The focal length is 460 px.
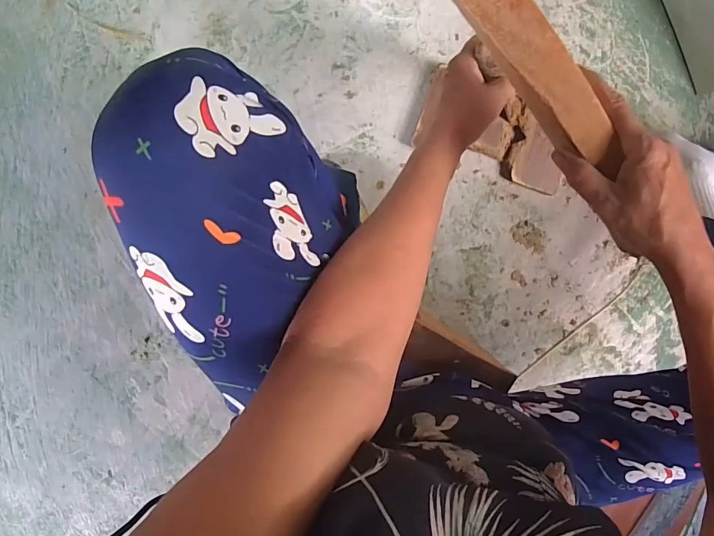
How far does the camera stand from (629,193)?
260mm

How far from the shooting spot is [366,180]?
60.9 centimetres

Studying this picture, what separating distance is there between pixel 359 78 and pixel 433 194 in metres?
0.305

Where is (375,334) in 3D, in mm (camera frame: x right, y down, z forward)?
(12, 45, 313)

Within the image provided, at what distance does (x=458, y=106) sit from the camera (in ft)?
1.245

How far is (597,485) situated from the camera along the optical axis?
0.399 m

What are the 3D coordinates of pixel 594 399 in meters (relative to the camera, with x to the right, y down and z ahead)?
(0.250, 0.142, 0.433)

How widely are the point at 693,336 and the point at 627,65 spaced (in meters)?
0.528

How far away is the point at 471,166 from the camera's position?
1.988 feet

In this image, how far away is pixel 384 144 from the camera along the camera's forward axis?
0.602 metres

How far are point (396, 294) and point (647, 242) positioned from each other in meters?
0.179

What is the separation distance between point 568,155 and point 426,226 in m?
0.120

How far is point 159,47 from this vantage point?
55.0cm

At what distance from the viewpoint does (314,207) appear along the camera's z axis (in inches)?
12.41

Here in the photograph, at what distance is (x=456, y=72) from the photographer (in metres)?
0.392

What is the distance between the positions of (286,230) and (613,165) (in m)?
0.221

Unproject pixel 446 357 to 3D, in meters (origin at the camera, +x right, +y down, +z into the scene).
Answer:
(0.103, 0.104, 0.526)
